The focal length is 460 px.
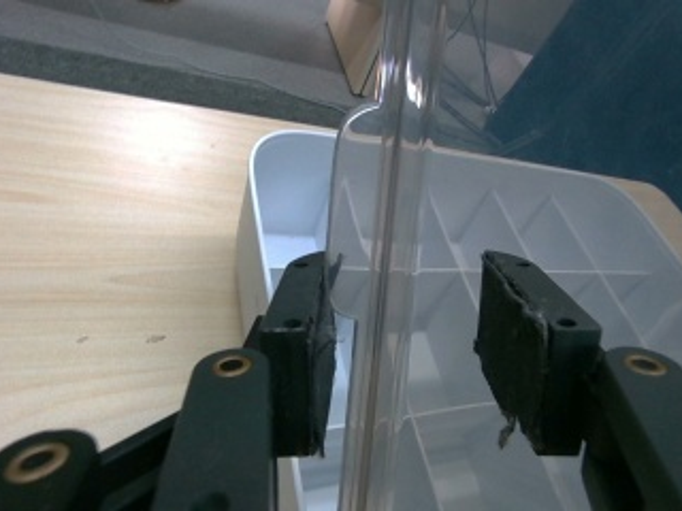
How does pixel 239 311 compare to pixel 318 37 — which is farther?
pixel 318 37

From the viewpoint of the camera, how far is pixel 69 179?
28.7 cm

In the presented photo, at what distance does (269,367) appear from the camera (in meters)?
0.076

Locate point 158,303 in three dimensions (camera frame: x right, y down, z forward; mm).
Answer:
(-98, 26, 257)

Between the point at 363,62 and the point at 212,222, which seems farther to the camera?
the point at 363,62

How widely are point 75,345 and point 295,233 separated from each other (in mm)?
136

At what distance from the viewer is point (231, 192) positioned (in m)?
0.323

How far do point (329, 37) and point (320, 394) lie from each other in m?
2.082

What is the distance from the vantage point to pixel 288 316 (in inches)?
3.16

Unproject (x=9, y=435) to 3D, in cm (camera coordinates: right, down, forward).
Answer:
(-13.7, 7.5, 20.0)

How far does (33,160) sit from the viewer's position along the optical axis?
0.942ft

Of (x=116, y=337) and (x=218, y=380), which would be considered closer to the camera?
(x=218, y=380)

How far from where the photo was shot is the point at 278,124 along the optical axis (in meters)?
0.387

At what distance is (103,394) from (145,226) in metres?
0.104

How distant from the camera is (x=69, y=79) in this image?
129.4cm

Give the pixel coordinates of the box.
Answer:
[582,243]

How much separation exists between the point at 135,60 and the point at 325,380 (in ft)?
5.256

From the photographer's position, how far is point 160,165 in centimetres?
31.8
